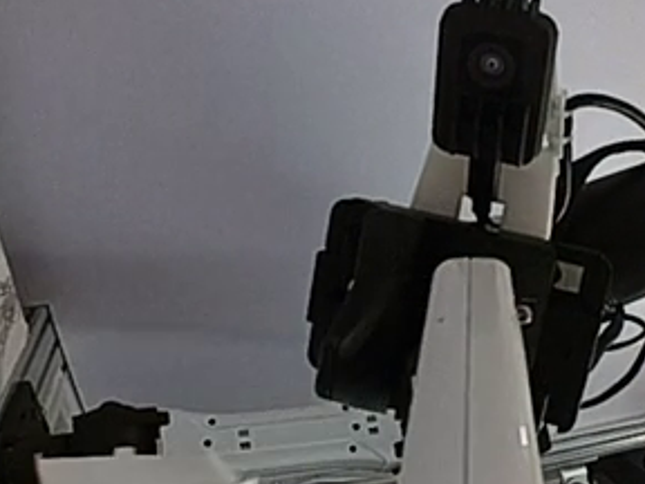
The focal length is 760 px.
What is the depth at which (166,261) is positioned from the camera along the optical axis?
0.75 m

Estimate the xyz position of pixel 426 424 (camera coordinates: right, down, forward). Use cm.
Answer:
(1.3, 2.3, 9.1)

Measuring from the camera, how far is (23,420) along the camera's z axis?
0.64m

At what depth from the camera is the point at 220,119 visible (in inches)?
27.45

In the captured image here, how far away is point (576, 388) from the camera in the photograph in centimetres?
24.9

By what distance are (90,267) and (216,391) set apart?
194 mm

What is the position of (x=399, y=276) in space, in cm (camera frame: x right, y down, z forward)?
(2.4, 1.1, 23.6)

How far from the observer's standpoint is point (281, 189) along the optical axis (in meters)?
0.73

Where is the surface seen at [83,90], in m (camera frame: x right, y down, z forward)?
(-0.224, -0.138, 0.673)

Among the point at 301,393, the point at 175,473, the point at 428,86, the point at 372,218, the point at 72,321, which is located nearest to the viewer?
the point at 372,218

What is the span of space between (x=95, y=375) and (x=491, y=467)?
0.78m

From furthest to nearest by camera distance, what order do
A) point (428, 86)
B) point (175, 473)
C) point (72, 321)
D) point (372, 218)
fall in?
point (72, 321) → point (428, 86) → point (175, 473) → point (372, 218)

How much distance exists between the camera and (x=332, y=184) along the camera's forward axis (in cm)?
73.2

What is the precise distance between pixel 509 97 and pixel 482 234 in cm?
4.5

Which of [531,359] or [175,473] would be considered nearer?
[531,359]

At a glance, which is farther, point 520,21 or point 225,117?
point 225,117

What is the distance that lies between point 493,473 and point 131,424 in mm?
529

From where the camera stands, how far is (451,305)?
4.88 inches

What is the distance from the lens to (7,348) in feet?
2.17

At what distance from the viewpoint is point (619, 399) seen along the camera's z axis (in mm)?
873

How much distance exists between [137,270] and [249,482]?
274 millimetres

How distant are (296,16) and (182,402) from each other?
1.413 feet

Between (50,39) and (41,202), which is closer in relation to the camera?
(50,39)
